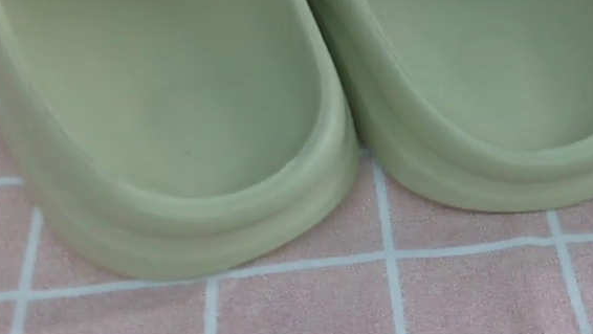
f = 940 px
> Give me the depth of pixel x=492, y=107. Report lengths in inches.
10.5 inches.
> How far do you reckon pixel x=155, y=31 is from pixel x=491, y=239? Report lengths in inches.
4.8 inches.
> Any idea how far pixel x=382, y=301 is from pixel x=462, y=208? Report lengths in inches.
1.5 inches.
